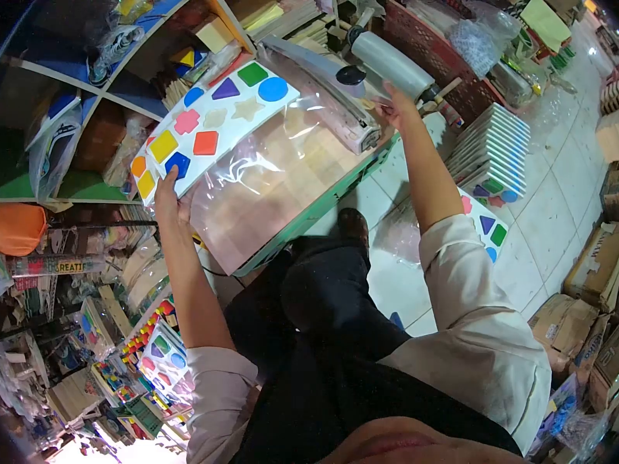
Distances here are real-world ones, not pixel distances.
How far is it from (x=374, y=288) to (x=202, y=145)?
757 millimetres

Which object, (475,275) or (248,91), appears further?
(248,91)

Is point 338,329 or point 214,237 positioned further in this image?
point 214,237

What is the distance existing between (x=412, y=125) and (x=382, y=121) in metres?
0.145

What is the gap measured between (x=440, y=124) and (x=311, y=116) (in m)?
0.570

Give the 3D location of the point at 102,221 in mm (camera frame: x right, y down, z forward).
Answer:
(-883, -49, 723)

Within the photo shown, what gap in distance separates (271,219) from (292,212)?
0.059 metres

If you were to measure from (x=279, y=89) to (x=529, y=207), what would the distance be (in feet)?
3.551

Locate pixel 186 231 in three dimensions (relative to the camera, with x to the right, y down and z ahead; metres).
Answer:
(-0.208, -0.002, 0.366)

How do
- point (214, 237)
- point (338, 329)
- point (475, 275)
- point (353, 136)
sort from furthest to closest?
1. point (214, 237)
2. point (353, 136)
3. point (338, 329)
4. point (475, 275)

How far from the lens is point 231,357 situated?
0.312 meters

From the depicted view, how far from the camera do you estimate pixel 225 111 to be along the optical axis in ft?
1.294

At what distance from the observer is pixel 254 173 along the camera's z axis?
0.564 meters

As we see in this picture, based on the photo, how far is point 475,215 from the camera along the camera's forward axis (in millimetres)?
566

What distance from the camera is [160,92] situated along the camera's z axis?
53.7 centimetres

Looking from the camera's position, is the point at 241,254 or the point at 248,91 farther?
the point at 241,254

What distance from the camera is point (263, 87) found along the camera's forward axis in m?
0.386

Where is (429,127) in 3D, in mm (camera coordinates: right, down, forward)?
(462, -405, 769)

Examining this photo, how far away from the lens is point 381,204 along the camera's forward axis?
33.32 inches

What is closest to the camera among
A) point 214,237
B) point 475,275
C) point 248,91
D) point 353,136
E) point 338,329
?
point 475,275

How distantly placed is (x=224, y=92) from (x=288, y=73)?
184 millimetres

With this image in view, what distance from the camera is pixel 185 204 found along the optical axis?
38.0 cm

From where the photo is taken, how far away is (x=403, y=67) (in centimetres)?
57.3
